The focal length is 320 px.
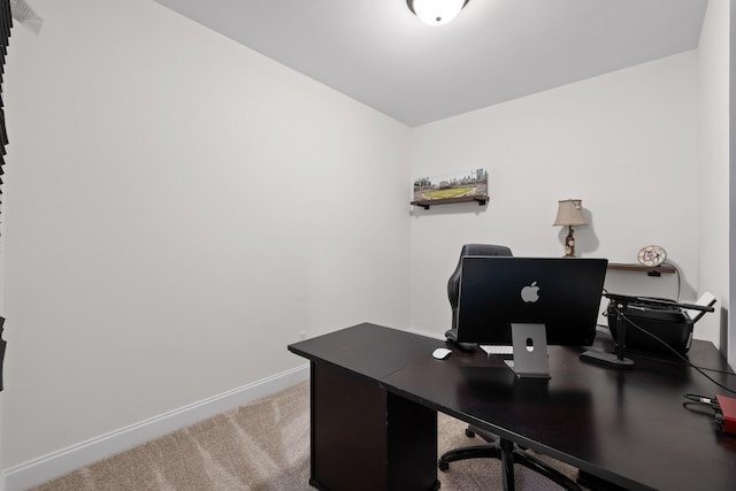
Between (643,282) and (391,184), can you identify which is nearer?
(643,282)

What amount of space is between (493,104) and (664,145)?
1.47 m

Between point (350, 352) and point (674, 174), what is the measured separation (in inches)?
112

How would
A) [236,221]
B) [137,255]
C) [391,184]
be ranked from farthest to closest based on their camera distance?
[391,184] → [236,221] → [137,255]

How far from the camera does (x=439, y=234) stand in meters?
3.79

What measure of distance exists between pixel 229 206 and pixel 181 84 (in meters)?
0.83

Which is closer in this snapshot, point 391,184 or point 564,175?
point 564,175

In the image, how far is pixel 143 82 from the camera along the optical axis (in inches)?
76.1

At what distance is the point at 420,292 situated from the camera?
13.0 feet

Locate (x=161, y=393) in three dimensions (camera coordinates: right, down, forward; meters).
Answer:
(-1.29, 0.93, 2.01)

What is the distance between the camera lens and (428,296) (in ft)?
12.7

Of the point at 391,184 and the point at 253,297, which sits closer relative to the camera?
the point at 253,297

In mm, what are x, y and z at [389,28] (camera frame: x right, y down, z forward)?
(143, -1457, 2156)

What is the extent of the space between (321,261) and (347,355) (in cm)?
165

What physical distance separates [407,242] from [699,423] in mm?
3207

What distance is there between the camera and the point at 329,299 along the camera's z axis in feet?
9.99

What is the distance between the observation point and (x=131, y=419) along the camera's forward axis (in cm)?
189

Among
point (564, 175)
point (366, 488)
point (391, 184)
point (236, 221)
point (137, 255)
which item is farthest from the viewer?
point (391, 184)

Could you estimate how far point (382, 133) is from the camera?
3.63 metres

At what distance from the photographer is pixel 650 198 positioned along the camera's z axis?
2582mm

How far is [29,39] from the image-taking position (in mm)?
1584

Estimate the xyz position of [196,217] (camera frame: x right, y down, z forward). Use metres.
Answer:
(-1.16, -0.19, 2.17)

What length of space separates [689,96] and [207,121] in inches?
139
